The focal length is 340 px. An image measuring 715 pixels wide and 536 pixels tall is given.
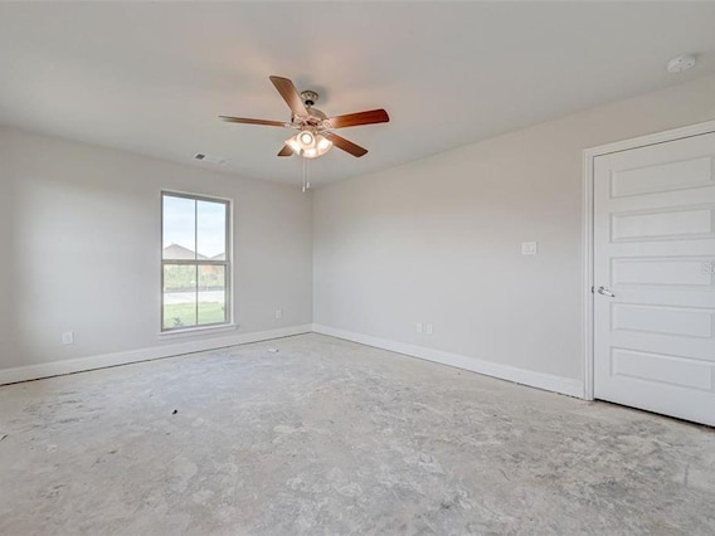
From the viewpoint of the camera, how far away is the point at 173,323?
4.52 metres

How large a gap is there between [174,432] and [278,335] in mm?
3122

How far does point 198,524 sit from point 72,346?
3248 mm

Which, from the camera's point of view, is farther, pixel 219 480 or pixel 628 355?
pixel 628 355

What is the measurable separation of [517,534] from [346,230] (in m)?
4.37

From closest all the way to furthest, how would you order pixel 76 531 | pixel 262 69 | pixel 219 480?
pixel 76 531, pixel 219 480, pixel 262 69

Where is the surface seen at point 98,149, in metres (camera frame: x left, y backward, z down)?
(2.94, -3.92, -1.35)

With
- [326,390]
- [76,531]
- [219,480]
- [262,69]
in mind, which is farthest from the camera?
[326,390]

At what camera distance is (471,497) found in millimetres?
1693

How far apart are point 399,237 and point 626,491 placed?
338 centimetres

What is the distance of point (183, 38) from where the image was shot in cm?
207

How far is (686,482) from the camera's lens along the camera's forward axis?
180 centimetres

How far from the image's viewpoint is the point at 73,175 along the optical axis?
377 centimetres

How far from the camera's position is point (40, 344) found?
3.56 m

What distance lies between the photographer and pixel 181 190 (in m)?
4.54

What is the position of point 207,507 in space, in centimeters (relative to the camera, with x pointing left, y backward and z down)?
(71, -163, 114)

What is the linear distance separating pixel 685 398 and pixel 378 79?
10.7 feet

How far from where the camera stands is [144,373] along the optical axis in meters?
3.70

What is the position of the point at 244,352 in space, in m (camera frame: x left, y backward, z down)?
(1.49, -4.53, 1.12)

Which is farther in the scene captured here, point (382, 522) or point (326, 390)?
point (326, 390)

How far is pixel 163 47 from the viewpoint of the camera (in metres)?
2.17

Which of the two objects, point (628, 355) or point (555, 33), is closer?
point (555, 33)

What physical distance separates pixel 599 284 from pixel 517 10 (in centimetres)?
224
